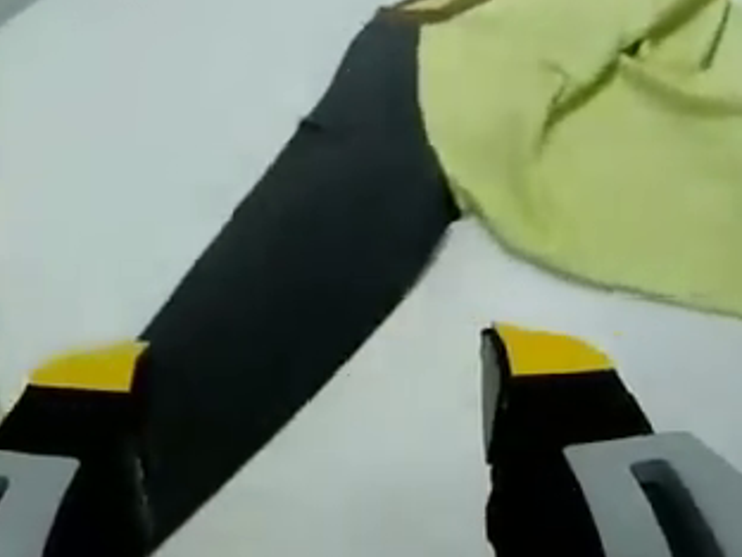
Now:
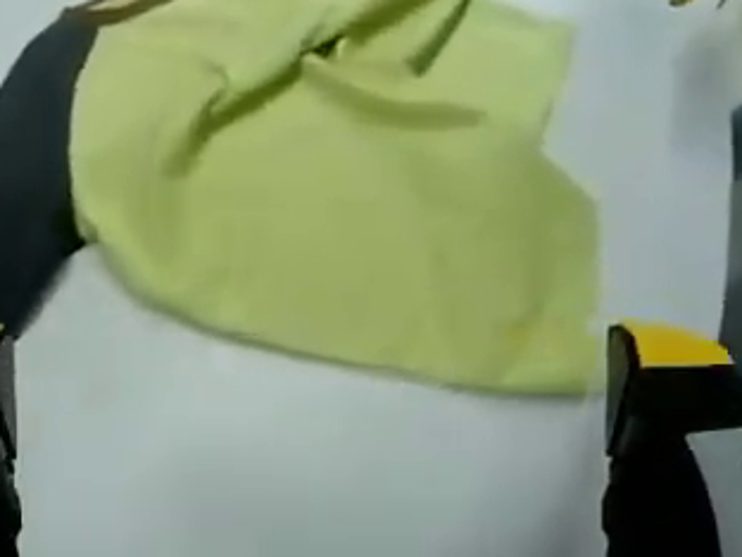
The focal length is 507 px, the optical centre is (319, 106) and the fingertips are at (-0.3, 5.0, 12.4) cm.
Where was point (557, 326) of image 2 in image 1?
out of view
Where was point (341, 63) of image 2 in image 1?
[647, 61]
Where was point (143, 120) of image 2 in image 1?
[504, 110]
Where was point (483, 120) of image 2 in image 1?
out of view
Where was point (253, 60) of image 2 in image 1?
[582, 60]
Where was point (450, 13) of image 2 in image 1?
[721, 17]
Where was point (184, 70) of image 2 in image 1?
[525, 67]
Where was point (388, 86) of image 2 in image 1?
[686, 82]
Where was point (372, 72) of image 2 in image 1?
[671, 70]
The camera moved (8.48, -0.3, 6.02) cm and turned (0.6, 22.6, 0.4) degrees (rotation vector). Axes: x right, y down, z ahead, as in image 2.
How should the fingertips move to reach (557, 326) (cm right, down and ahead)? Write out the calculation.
In image 1: out of view, so can't triangulate
Estimated depth ≈ 18.5 cm
Right of the camera ≈ 10.2 cm
Down from the camera ≈ 9.4 cm
Offset = (right, down, depth) - fingertips = (10.2, 9.4, 18.5) - (-0.3, 5.0, 12.4) = (10.5, 4.4, 6.1) cm
Would the fingertips close on that exact spot? no
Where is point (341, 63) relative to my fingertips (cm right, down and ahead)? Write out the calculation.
In image 1: (647, 61)
Lens distortion: too large to triangulate
Estimated depth ≈ 30.5 cm
Right of the camera = (x - centre x) · depth / focal length = (341 - 319) · 30.5 / 507 = 1.3 cm
Down from the camera = (y - centre y) · depth / focal length = (63 - 106) · 30.5 / 507 = -2.6 cm
Offset = (right, down, depth) - fingertips = (1.3, -2.6, 30.5) - (-0.3, 5.0, 12.4) = (1.6, -7.6, 18.1) cm
Would the fingertips close on that exact spot? no
